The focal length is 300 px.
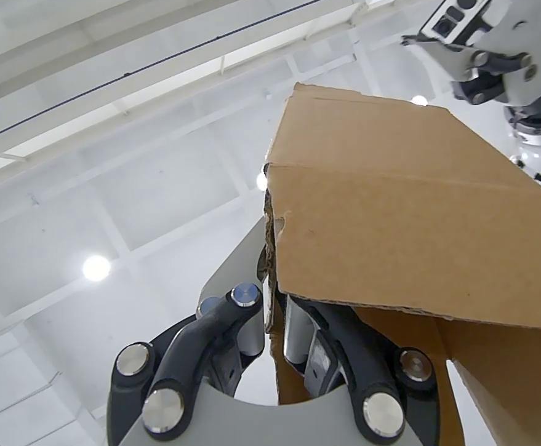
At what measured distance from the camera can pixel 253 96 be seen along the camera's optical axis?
12.005 feet

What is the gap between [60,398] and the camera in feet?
11.98

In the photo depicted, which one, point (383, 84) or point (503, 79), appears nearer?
point (503, 79)

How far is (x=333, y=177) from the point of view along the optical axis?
0.286ft

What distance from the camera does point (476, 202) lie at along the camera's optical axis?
8.4 cm

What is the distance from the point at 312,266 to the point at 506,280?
52mm

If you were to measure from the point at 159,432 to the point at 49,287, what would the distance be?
174.34 inches

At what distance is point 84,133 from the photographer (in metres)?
3.34

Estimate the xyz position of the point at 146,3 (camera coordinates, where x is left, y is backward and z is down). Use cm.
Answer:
(128.0, -289.1, -220.2)

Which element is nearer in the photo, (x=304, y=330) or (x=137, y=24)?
(x=304, y=330)

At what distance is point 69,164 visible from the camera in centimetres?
352.9

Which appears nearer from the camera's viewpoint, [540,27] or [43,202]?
[540,27]

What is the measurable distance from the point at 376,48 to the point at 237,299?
437.0 cm

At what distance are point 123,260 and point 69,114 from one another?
1684 millimetres

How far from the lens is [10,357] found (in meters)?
3.57

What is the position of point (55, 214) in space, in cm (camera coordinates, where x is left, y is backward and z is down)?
(252.5, -350.7, -8.7)

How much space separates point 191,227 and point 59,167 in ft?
5.46

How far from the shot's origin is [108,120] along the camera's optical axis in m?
3.34

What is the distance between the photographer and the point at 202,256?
12.251 feet

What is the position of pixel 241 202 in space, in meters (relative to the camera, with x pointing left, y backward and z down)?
(0.421, -3.742, -0.234)

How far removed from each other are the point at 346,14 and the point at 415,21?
949 mm

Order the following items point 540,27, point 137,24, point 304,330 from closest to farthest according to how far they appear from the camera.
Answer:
point 304,330 → point 540,27 → point 137,24

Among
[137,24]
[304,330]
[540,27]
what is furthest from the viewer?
[137,24]
